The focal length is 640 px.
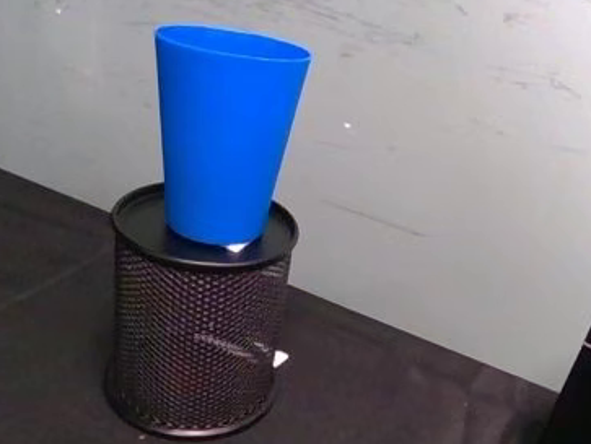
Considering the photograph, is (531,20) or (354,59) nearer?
(531,20)

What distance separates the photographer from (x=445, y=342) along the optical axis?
0.697 m

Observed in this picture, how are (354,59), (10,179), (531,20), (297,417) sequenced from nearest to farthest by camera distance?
(297,417) < (10,179) < (531,20) < (354,59)

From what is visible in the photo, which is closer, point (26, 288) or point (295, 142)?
point (26, 288)

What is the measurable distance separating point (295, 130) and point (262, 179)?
1.461 ft

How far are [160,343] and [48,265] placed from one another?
174 mm

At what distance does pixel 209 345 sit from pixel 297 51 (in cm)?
13.2

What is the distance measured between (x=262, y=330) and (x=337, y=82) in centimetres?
42.6

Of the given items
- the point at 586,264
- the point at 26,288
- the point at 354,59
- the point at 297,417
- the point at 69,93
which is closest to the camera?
the point at 297,417

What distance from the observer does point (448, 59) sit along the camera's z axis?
60.3cm

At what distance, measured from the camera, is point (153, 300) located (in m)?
0.269

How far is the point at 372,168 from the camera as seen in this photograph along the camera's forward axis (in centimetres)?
67.5

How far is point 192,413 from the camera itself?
294 millimetres

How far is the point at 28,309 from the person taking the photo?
14.66 inches

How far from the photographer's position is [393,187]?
2.199 ft

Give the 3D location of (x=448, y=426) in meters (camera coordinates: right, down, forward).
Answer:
(0.082, 0.110, 0.334)

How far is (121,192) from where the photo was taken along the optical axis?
862 mm

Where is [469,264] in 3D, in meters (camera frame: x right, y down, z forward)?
(0.180, 0.044, 0.654)

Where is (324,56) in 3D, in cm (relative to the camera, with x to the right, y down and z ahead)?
(3.0, -16.7, 66.3)

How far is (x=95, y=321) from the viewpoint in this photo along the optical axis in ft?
1.222

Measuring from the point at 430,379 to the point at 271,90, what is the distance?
20.9cm

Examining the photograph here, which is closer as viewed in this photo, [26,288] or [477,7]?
[26,288]

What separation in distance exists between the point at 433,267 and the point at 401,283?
4.4cm
